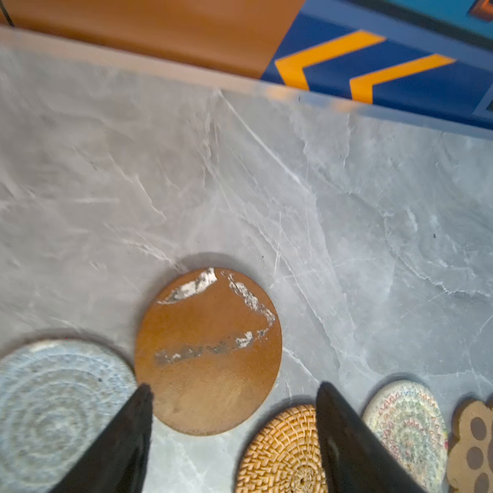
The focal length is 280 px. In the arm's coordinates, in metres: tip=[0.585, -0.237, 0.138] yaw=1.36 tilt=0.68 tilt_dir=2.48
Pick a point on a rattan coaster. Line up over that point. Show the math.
Rattan coaster: at (282, 463)
Going straight down, the gripper lands at: (183, 340)
Error right in the picture: about 0.080 m
Error up in the picture: about -0.093 m
Picture right, in the arm's axes = (cos(yaw), sin(yaw)) = (cos(1.36), sin(1.36)) = (0.209, 0.978)
Picture up, in the arm's axes = (-sin(yaw), cos(yaw)) = (-0.978, 0.209)
Move = error right * picture right + error up * picture up = 0.080 * (0.209, 0.978) + (-0.093) * (-0.978, 0.209) = (0.108, 0.059) m
Target = tip + move = (0.585, -0.237) + (0.108, 0.059) = (0.693, -0.178) m
Length of the move = sqrt(0.108^2 + 0.059^2) = 0.123 m
Already lined up (within 0.02 m)? 0.123 >= 0.02, so no
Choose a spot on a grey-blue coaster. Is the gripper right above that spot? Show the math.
Grey-blue coaster: at (25, 420)
Going straight down, the gripper lands at: (183, 340)
Error right in the picture: about -0.092 m
Error up in the picture: about -0.039 m
Picture right, in the arm's axes = (cos(yaw), sin(yaw)) = (cos(1.36), sin(1.36)) = (0.209, 0.978)
Picture up, in the arm's axes = (-sin(yaw), cos(yaw)) = (-0.978, 0.209)
Move = error right * picture right + error up * picture up = -0.092 * (0.209, 0.978) + (-0.039) * (-0.978, 0.209) = (0.019, -0.098) m
Target = tip + move = (0.585, -0.237) + (0.019, -0.098) = (0.604, -0.335) m
Length of the move = sqrt(0.019^2 + (-0.098)^2) = 0.100 m
Lined up (within 0.02 m)? 0.100 >= 0.02, so no
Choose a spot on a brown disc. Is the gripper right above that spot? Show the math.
Brown disc: at (208, 339)
Going straight down, the gripper lands at: (183, 340)
Error right in the picture: about 0.019 m
Error up in the picture: about -0.001 m
Picture right, in the arm's axes = (cos(yaw), sin(yaw)) = (cos(1.36), sin(1.36)) = (0.209, 0.978)
Picture up, in the arm's axes = (-sin(yaw), cos(yaw)) = (-0.978, 0.209)
Move = error right * picture right + error up * picture up = 0.019 * (0.209, 0.978) + (-0.001) * (-0.978, 0.209) = (0.005, 0.018) m
Target = tip + move = (0.585, -0.237) + (0.005, 0.018) = (0.590, -0.219) m
Length of the move = sqrt(0.005^2 + 0.018^2) = 0.019 m
Lined up (within 0.02 m)? 0.019 < 0.02, so yes
